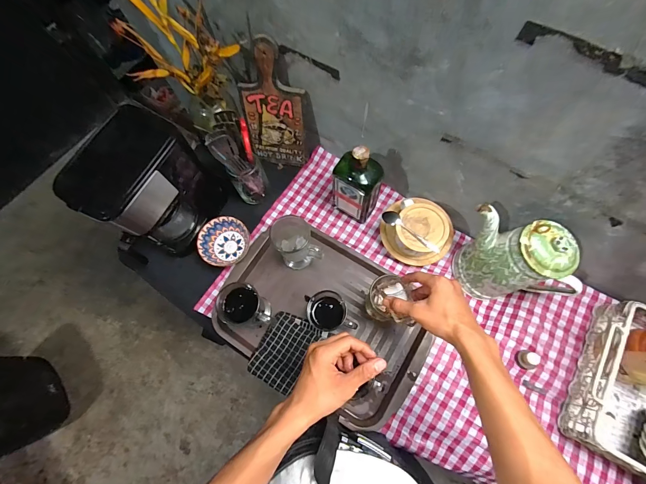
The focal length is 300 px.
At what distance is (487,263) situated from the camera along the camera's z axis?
21.76 inches

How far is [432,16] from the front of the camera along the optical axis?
0.35 meters

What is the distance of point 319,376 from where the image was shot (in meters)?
0.36

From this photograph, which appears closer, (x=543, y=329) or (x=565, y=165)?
(x=565, y=165)

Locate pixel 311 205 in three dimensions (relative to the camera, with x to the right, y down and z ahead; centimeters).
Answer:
(-2.8, -8.7, 71.9)

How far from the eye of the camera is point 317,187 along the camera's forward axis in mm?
732

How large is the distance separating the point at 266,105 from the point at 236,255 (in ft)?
1.08

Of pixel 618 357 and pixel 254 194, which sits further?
pixel 254 194

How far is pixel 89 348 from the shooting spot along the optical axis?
4.005ft

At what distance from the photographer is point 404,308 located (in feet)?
1.38

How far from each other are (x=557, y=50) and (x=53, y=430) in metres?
1.72

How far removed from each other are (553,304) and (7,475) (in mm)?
1771

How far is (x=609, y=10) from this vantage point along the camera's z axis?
268mm

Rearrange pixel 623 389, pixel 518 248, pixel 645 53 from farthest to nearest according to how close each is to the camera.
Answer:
1. pixel 623 389
2. pixel 518 248
3. pixel 645 53

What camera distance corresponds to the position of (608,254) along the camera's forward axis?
0.50m

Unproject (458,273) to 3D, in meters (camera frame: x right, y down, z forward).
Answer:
(0.286, 0.067, 0.633)

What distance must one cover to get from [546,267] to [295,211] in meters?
0.49

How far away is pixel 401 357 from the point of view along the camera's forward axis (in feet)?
1.98

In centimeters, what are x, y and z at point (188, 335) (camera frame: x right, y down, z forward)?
(-57.1, 39.6, 127.5)

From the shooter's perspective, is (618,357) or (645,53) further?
(618,357)

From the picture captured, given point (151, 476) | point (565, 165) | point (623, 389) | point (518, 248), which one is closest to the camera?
point (565, 165)

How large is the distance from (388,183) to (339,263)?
0.23m

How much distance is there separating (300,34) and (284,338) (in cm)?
54.4
